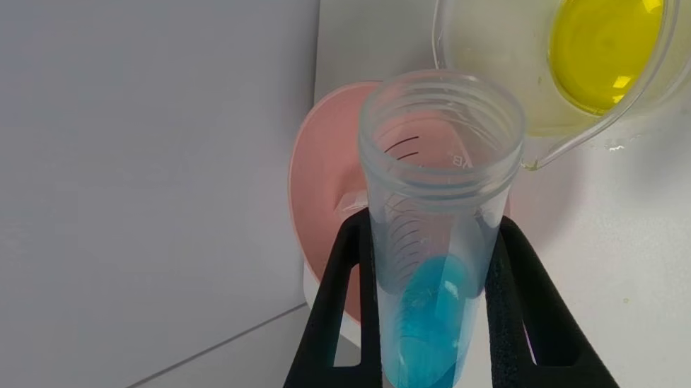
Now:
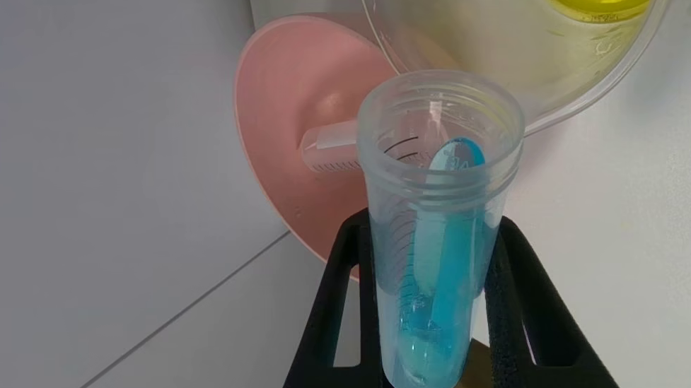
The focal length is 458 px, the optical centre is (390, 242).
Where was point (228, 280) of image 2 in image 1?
[237, 338]
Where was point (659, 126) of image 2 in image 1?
[659, 207]
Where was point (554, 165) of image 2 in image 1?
[566, 242]
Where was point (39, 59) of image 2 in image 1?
[144, 97]
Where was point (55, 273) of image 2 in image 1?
[91, 286]
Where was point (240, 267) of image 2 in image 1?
[251, 328]
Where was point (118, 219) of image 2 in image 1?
[160, 249]
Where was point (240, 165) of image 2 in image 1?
[274, 227]
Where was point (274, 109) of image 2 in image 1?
[323, 170]
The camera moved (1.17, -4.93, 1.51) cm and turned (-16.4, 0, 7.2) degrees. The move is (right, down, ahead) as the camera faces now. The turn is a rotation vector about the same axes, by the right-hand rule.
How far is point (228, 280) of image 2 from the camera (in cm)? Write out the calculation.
Same point in image 1: (237, 338)
Lens distortion: small
Corrected for the turn = (237, 338) rotated by (16.4, 0, -7.2) degrees = (245, 224)
Parallax in y = 224 - 280 = -56 px
Pixels from centre = 224 - 242 = -18 px
Depth = (focal length × move down - pixels from centre × move ahead) / parallax = (458 × (-4.93) - (-18) × 1.51) / (-56) = (-2257.94 - (-27.18)) / (-56) = -2230.76 / (-56) = 39.8 cm
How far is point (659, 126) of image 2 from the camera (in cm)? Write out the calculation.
Same point in image 1: (659, 207)
Lens distortion: small
Corrected for the turn = (659, 207) rotated by (16.4, 0, -7.2) degrees = (664, 31)
Parallax in y = 31 - 126 = -95 px
Pixels from centre = 31 - 242 = -211 px
Depth = (focal length × move down - pixels from centre × move ahead) / parallax = (458 × (-4.93) - (-211) × 1.51) / (-95) = (-2257.94 - (-318.61)) / (-95) = -1939.33 / (-95) = 20.4 cm
